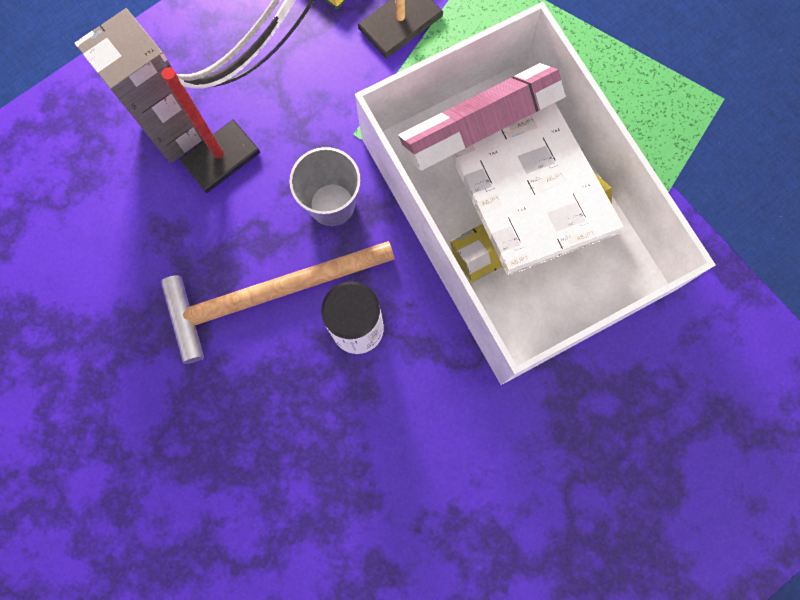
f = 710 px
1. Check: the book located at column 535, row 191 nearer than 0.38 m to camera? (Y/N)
N
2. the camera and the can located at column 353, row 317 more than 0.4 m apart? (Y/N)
Y
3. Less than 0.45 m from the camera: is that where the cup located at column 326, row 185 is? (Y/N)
N
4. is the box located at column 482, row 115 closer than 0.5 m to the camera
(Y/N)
N
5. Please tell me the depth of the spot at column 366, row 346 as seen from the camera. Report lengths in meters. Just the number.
0.864
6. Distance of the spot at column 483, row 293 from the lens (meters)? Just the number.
0.918
